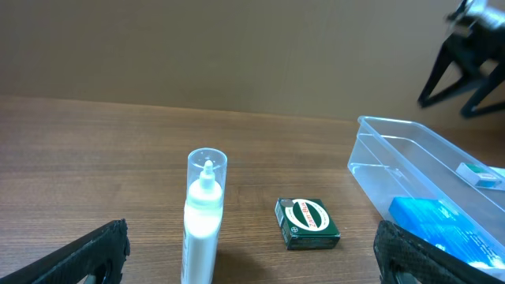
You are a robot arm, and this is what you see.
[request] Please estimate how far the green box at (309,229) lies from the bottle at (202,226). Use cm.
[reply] 16.4 centimeters.
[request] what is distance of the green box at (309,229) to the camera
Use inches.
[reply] 11.8 inches.
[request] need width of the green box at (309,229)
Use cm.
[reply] 6.8 centimeters.
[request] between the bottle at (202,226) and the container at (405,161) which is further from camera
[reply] The container.
